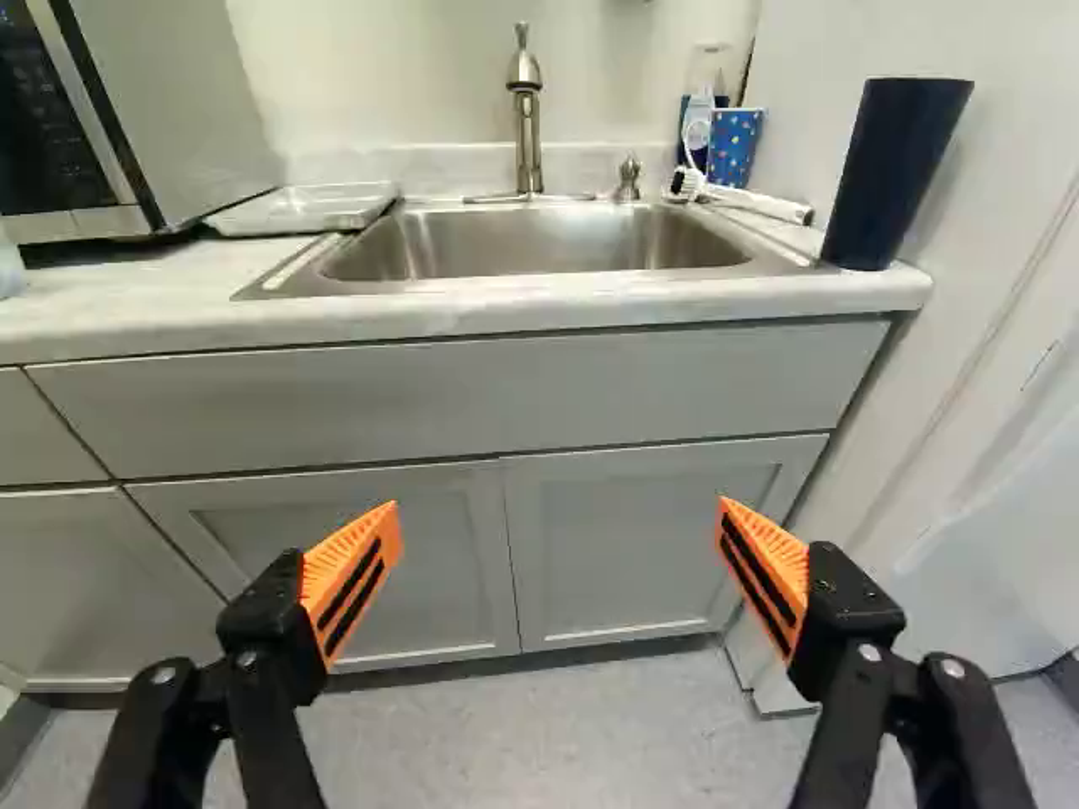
Q1. To get the dark cup located at <907, 117> over to the white-handled brush located at <692, 186>, would it have to go right or left in the image?
A1. left

Q2. Look at the white-handled brush located at <692, 186>. Is the dark cup located at <907, 117> farther from the camera than that, or closer?
A2. closer

Q3. Should the smaller blue dotted cup located at <735, 125> be slid right or left to be centred horizontally, assuming the camera doesn't move?
A3. left

Q4. Can you tell whether the dark cup located at <907, 117> is farther from the camera or closer to it than the smaller blue dotted cup located at <735, 125>?
A4. closer

Q5. Is the smaller blue dotted cup located at <735, 125> less than 30 millimeters in width?
A5. No.

Q6. Is the dark cup located at <907, 117> narrow enough relative to a 130 millimeters gripper opening?
A6. Yes.

